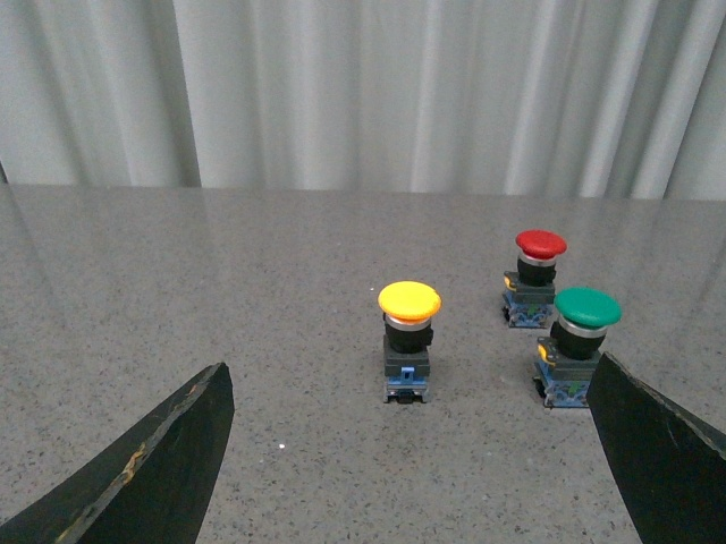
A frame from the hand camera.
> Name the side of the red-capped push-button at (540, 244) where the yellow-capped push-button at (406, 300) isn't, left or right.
right
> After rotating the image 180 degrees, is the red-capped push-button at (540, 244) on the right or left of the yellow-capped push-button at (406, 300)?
left
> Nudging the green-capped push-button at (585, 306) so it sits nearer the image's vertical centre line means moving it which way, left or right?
left
